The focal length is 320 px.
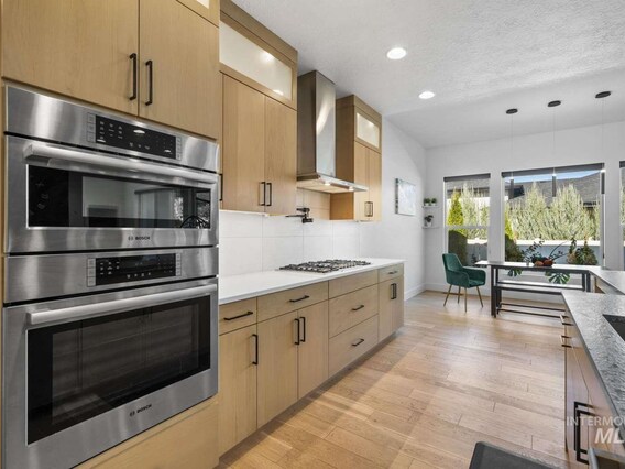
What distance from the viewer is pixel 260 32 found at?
237cm

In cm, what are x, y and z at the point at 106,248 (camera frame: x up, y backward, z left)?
(-5, -117, 75)

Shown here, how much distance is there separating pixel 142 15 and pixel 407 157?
503 centimetres

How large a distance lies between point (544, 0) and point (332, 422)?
3162mm

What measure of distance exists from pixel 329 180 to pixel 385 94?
1518mm

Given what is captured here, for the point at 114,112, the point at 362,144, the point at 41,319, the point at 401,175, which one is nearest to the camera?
the point at 41,319

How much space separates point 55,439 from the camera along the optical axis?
106 cm

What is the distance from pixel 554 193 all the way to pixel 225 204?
5.90 m

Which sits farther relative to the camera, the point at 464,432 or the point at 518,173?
the point at 518,173

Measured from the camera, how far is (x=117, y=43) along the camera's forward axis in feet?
3.99

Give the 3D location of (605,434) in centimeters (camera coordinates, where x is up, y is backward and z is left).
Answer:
(-46, -71, -68)

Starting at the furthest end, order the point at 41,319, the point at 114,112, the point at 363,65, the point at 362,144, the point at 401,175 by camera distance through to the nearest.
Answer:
1. the point at 401,175
2. the point at 362,144
3. the point at 363,65
4. the point at 114,112
5. the point at 41,319

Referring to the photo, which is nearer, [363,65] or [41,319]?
[41,319]

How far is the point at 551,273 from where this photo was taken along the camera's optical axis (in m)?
4.83

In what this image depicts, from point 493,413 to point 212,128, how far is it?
2.58 m

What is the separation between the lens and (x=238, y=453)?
184 cm

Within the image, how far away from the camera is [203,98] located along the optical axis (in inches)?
59.0

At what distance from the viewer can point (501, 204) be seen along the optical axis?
585cm

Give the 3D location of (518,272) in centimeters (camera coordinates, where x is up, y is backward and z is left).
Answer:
(-60, -492, -328)

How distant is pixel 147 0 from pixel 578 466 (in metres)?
2.96

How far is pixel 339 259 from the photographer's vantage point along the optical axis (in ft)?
12.7

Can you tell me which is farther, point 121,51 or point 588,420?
point 121,51

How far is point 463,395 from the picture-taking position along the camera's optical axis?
2.43 m
